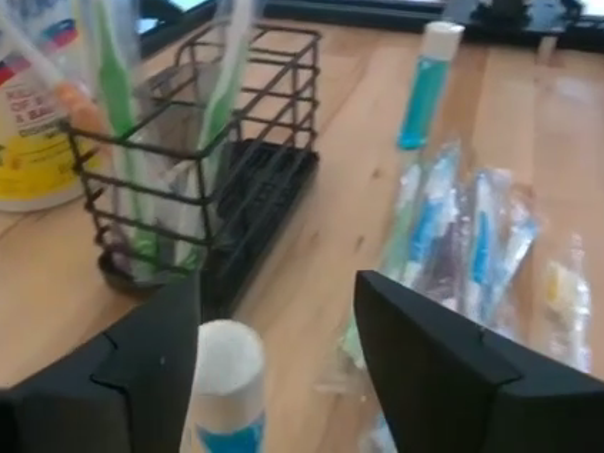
**Question:** distance gripper fingertips→the small blue bottle @ 226,366?
**Answer:** 1.1 inches

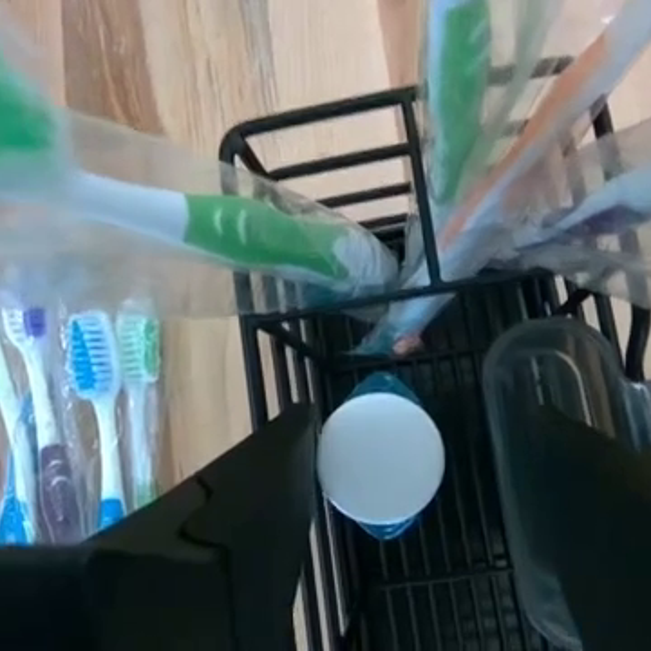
**Question:** distance gripper fingertips→the white cap @ 380,456?
**Answer:** 0.7 inches

